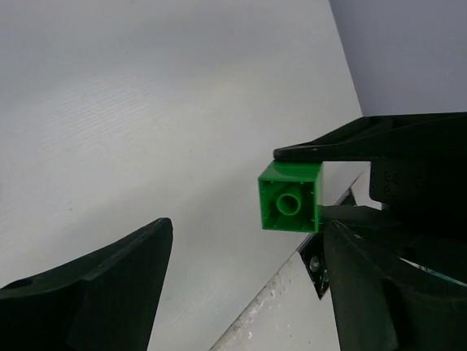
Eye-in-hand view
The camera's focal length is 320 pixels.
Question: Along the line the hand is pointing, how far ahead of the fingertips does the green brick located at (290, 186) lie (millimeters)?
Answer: 28 millimeters more.

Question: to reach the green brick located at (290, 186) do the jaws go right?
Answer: yep

